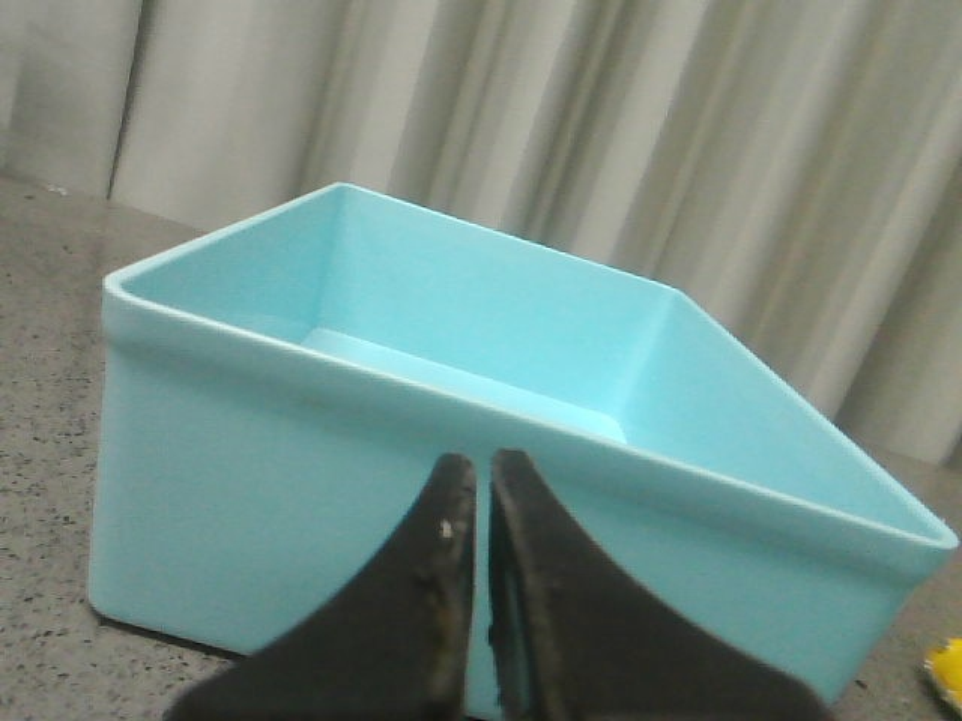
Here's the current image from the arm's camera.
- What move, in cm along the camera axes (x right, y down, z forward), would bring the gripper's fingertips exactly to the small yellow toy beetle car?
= (20.1, 11.1, 20.8)
